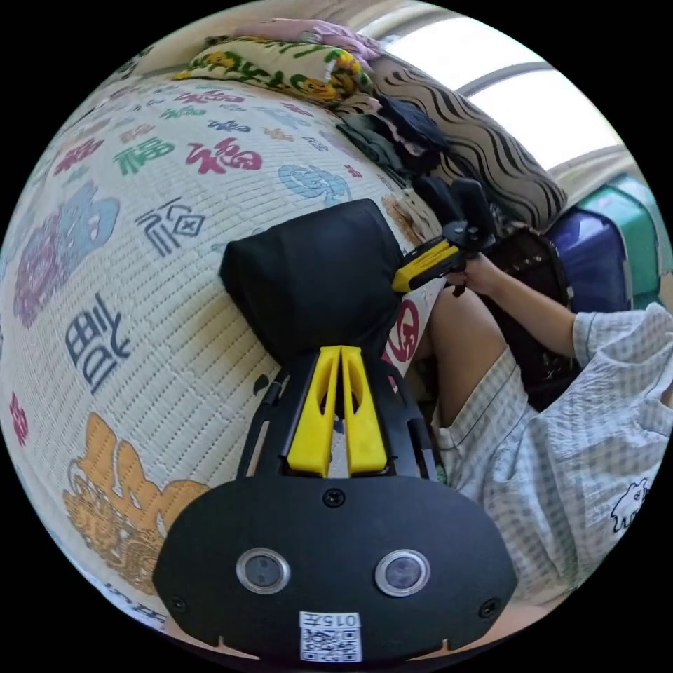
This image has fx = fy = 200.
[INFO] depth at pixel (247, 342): 0.160m
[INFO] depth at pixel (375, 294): 0.197m
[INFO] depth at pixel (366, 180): 0.373m
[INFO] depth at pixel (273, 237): 0.141m
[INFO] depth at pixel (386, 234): 0.236m
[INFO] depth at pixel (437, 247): 0.226m
